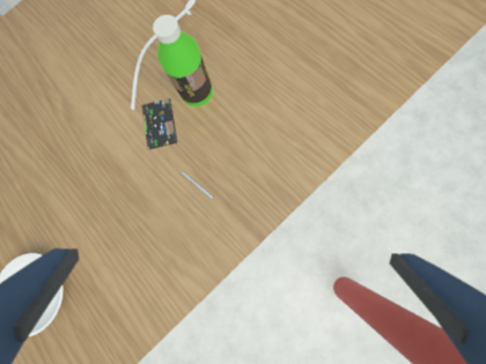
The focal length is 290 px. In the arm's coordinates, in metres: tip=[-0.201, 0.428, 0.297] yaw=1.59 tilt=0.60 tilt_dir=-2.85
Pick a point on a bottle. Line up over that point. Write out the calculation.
Bottle: pixel (182, 62)
Where the gripper would land if lowered straight down: (257, 237)
Gap right in the picture ~ -0.093 m
Gap up in the picture ~ 0.221 m
Picture right, in the arm's axes = (cos(yaw), sin(yaw)) = (cos(1.59), sin(1.59)) = (-0.019, 1.000)
Picture up, in the arm's axes = (-sin(yaw), cos(yaw)) = (-1.000, -0.019)
Move = gap right * picture right + gap up * picture up = -0.093 * (-0.019, 1.000) + 0.221 * (-1.000, -0.019) = (-0.219, -0.097) m
New position = tip + move = (-0.201, 0.428) + (-0.219, -0.097) = (-0.420, 0.331) m
Length of the move = sqrt((-0.219)**2 + (-0.097)**2) = 0.240 m
Lined up already (within 0.02 m)? 0.240 >= 0.02, so no
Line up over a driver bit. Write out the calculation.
Driver bit: pixel (197, 185)
Where the gripper would land if lowered straight down: (257, 237)
Gap right in the picture ~ -0.095 m
Gap up in the picture ~ 0.078 m
Picture right, in the arm's axes = (cos(yaw), sin(yaw)) = (cos(1.59), sin(1.59)) = (-0.019, 1.000)
Picture up, in the arm's axes = (-sin(yaw), cos(yaw)) = (-1.000, -0.019)
Move = gap right * picture right + gap up * picture up = -0.095 * (-0.019, 1.000) + 0.078 * (-1.000, -0.019) = (-0.076, -0.096) m
New position = tip + move = (-0.201, 0.428) + (-0.076, -0.096) = (-0.277, 0.332) m
Length of the move = sqrt((-0.076)**2 + (-0.096)**2) = 0.122 m
Lined up already (within 0.02 m)? 0.122 >= 0.02, so no
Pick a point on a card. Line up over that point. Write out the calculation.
Card: pixel (159, 124)
Where the gripper would land if lowered straight down: (257, 237)
Gap right in the picture ~ -0.167 m
Gap up in the picture ~ 0.185 m
Picture right, in the arm's axes = (cos(yaw), sin(yaw)) = (cos(1.59), sin(1.59)) = (-0.019, 1.000)
Picture up, in the arm's axes = (-sin(yaw), cos(yaw)) = (-1.000, -0.019)
Move = gap right * picture right + gap up * picture up = -0.167 * (-0.019, 1.000) + 0.185 * (-1.000, -0.019) = (-0.182, -0.171) m
New position = tip + move = (-0.201, 0.428) + (-0.182, -0.171) = (-0.383, 0.257) m
Length of the move = sqrt((-0.182)**2 + (-0.171)**2) = 0.250 m
Lined up already (within 0.02 m)? 0.250 >= 0.02, so no
